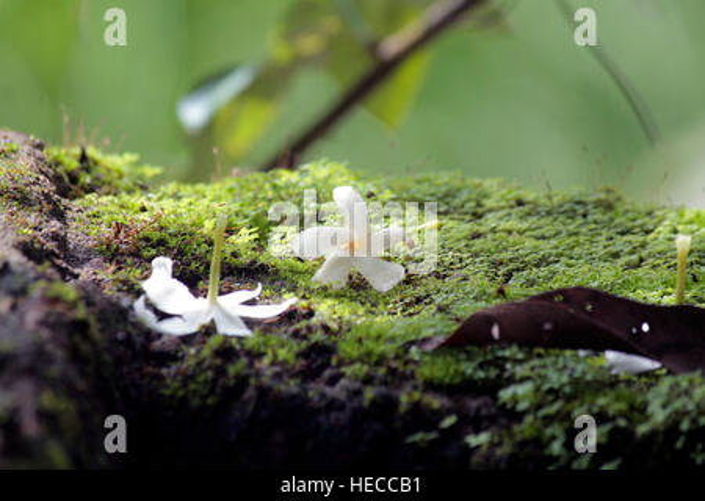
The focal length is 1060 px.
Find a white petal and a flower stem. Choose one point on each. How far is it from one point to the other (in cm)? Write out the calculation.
White petal: pixel (171, 321), depth ≈ 17.7 cm
Flower stem: pixel (216, 257), depth ≈ 18.1 cm
Gap across the image ≈ 1.3 cm
Depth gap = 18.1 − 17.7 = 0.4 cm
Total distance = √(gap across the image² + depth gap²) = √(1.3² + 0.4²) = 1.4 cm
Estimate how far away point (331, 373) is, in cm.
17.0
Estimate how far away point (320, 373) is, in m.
0.17
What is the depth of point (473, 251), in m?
0.22
